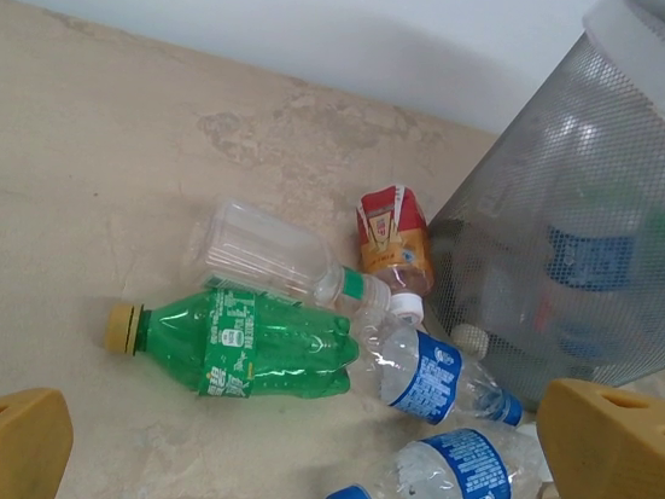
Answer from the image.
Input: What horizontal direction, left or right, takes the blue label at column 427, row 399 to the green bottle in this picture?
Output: left
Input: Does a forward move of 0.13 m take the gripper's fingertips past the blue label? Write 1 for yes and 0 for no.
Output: 0
